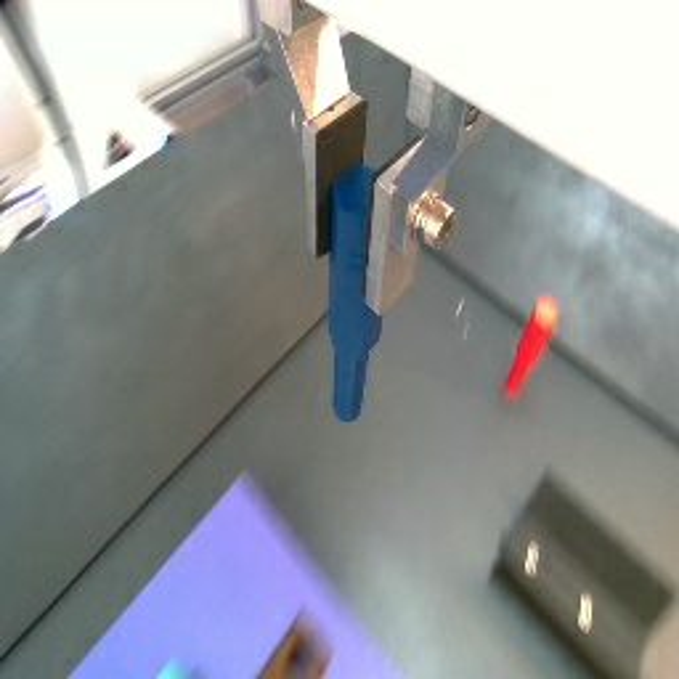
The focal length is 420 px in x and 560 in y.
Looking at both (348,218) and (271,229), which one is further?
(271,229)

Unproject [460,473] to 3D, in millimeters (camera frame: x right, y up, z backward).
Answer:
(132, -101, -426)

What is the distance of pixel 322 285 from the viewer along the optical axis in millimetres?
513

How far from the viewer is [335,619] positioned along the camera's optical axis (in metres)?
0.311

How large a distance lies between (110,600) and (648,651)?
46.6 centimetres

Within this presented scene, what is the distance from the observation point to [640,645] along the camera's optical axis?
1.135ft

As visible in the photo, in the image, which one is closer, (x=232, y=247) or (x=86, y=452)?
(x=86, y=452)

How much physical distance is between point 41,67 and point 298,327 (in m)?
0.328

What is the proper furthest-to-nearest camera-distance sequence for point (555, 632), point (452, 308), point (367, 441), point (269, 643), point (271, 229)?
point (452, 308) > point (271, 229) > point (367, 441) > point (555, 632) > point (269, 643)

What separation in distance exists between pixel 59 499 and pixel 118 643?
11.8cm

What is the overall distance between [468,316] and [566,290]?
0.115 meters

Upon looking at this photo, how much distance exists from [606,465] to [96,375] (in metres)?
0.511

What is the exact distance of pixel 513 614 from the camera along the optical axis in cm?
36.4

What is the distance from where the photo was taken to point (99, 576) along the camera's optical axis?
0.375m

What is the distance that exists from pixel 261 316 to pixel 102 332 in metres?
0.160

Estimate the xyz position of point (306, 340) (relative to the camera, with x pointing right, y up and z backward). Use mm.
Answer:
(-30, 1, -505)

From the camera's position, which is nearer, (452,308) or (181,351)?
(181,351)

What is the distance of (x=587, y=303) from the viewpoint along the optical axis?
1.582ft

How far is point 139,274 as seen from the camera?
1.304 ft

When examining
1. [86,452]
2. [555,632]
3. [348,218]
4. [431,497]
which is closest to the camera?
[348,218]

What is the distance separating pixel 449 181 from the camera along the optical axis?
0.558m

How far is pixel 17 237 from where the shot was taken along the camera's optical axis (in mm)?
537

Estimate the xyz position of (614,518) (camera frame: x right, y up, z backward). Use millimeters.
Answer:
(278, -130, -405)
